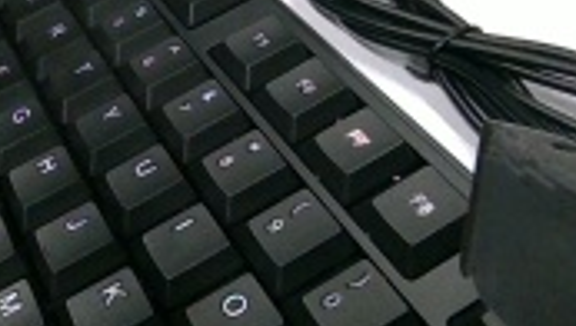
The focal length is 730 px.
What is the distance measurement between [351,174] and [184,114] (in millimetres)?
40

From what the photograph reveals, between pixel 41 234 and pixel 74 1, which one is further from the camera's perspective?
pixel 74 1

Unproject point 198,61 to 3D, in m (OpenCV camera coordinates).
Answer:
(-0.022, -0.024, 0.173)

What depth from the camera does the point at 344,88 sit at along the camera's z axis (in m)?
0.162

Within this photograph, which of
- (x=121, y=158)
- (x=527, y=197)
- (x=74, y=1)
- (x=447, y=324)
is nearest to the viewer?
(x=527, y=197)

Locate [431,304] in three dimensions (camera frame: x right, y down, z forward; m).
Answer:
(0.024, 0.024, 0.135)

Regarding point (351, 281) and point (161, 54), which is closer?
point (351, 281)

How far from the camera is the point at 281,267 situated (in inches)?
5.42

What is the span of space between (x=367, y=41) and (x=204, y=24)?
46 mm

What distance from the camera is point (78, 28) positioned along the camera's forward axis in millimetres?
186

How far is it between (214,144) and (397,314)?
2.15 inches

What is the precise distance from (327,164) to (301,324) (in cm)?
3.4

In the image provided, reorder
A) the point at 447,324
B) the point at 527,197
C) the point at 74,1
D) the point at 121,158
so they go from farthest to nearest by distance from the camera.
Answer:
the point at 74,1, the point at 121,158, the point at 447,324, the point at 527,197

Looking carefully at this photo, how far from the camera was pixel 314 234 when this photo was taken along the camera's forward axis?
141 mm

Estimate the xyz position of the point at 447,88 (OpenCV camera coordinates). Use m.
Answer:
(0.038, -0.019, 0.186)

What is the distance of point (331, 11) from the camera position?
0.658 ft

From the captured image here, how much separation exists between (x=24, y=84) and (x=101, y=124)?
0.029m

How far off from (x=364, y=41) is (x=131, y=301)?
10.2 cm

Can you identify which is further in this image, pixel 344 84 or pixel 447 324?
pixel 344 84

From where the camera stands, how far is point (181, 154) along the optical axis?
16.0 cm

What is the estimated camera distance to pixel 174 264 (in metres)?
0.140

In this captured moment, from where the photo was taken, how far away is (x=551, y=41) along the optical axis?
198 mm

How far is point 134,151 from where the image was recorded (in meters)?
0.162
